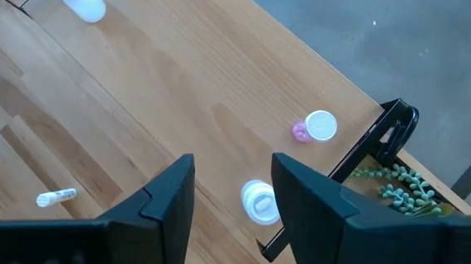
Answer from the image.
Q: Left or right: where is the white bottle at column 47, row 199 relative to the jaws?
A: The answer is left.
Q: How far forward, along the gripper's axis, is the white bottle at column 47, row 199 from the tips of the jaws (centimeters)? Roughly is fine.
A: 21 cm ahead.
Q: The white cap at column 321, row 122 sideways from the fingers: how far (centimeters)? Roughly is fine.
A: 8 cm right to line up with the white cap at column 321, row 122.
Q: up/down in my cam frame to face the white bottle at column 47, row 199
A: Move down in the image.
